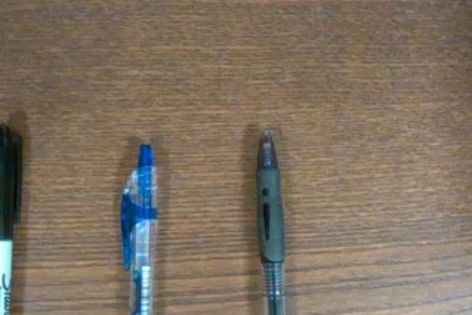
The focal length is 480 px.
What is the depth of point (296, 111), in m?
0.218
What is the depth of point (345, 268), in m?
0.216
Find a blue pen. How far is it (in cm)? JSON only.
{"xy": [138, 200], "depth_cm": 20.9}
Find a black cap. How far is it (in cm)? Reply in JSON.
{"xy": [3, 156], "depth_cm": 20.7}
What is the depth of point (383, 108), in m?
0.218
